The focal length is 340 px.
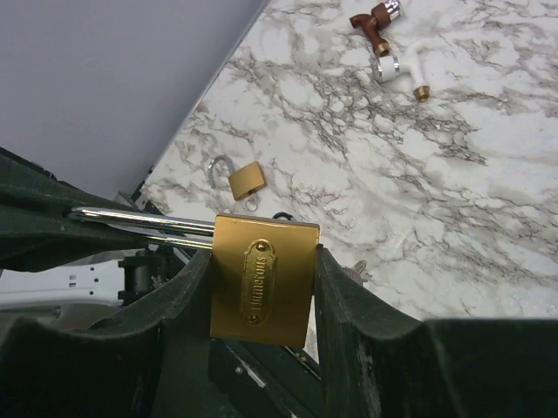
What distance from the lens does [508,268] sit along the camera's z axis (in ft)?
1.439

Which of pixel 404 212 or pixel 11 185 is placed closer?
pixel 11 185

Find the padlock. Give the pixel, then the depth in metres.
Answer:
(263,280), 0.146 metres

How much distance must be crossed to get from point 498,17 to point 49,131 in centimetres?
77.5

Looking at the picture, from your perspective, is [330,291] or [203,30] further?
[203,30]

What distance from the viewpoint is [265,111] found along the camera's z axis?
2.187 feet

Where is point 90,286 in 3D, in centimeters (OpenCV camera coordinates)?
(-27.1, 10.7, 48.2)

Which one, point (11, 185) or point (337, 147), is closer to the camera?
point (11, 185)

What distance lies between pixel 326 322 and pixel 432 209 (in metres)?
0.449

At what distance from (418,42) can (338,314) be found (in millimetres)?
609

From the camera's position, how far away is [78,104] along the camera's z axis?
620mm

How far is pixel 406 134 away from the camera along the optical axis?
539 mm

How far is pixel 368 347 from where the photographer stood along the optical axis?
51 mm

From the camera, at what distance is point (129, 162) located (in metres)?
0.757

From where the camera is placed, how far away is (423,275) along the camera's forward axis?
47.9 centimetres

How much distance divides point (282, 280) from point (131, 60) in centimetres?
65.7

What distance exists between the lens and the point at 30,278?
45.1 centimetres

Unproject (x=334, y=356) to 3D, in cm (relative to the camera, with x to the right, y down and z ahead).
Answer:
(1.3, 3.6, 8.5)
